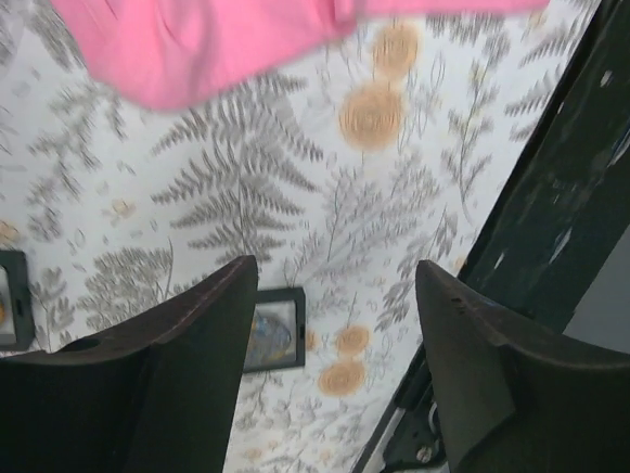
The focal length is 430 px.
(1) How far off is the pink fabric at pixel (171, 27) from the hand's fingertips (m)?
Solution: 0.145 meters.
